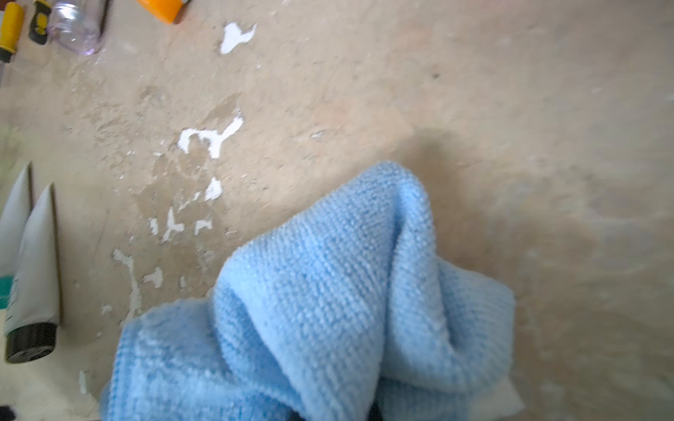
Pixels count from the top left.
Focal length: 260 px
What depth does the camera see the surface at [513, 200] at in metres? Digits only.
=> 0.097
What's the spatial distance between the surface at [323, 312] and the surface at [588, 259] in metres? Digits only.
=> 0.088
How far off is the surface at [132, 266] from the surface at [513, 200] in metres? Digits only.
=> 0.244
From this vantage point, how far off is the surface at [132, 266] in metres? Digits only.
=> 0.193
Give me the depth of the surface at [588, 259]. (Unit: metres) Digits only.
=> 0.087
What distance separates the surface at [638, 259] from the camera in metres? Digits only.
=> 0.082
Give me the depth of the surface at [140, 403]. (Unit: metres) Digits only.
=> 0.071
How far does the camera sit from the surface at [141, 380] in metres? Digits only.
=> 0.072
